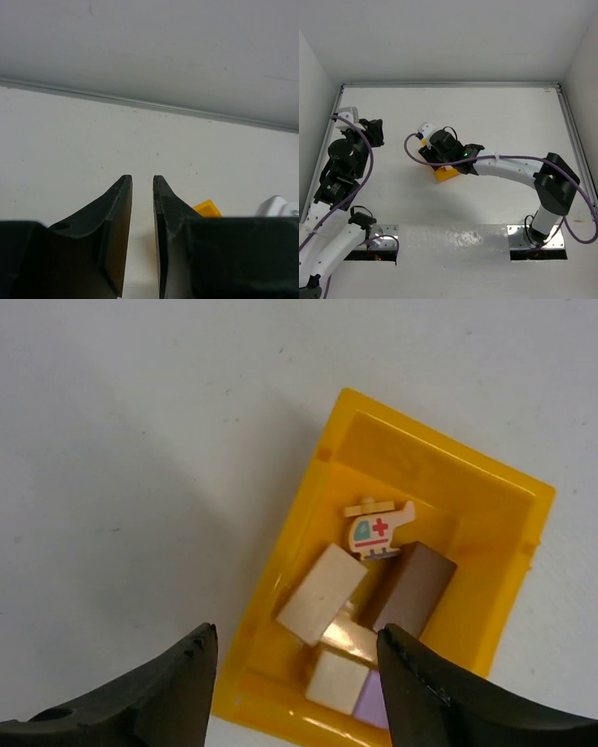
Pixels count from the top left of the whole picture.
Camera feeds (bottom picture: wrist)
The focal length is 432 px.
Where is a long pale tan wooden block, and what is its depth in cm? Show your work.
Position in the image: (322, 593)
Edges: (293, 634), (350, 555)
Span in the image = √((350 - 293)² + (634 - 555)²) = 97 px
True span ≈ 5.8 cm
Depth = focal length × true span / span in the image = 432 × 5.8 / 97 = 25.8 cm
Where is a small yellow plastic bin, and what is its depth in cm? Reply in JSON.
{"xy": [442, 466], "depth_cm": 22.4}
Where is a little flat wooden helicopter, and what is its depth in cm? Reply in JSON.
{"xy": [379, 528], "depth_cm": 26.5}
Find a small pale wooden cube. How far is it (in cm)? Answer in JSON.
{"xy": [336, 682], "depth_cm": 24.0}
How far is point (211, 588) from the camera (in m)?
0.27
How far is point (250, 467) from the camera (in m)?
0.27
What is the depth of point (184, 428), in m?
0.27
